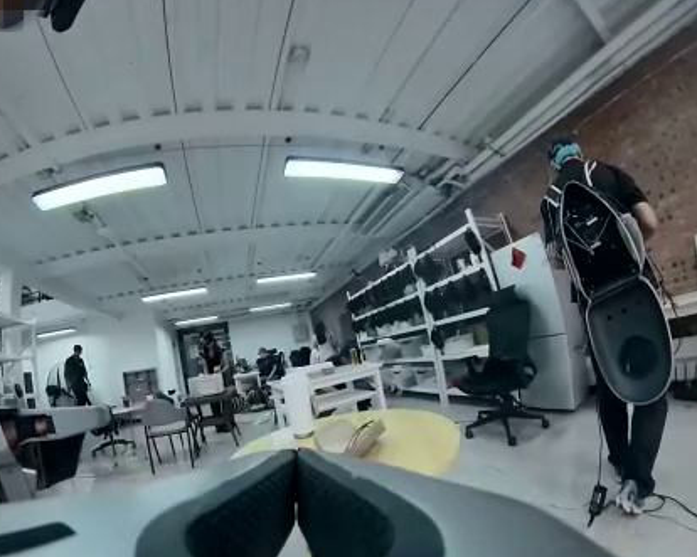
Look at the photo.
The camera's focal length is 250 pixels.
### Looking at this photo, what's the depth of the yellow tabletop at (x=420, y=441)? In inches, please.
20.8

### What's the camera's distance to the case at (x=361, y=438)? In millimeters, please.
476

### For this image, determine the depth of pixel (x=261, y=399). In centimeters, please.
427.6

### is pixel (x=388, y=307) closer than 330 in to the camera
Yes.

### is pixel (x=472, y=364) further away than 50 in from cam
Yes.

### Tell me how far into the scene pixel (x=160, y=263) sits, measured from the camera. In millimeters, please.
3401

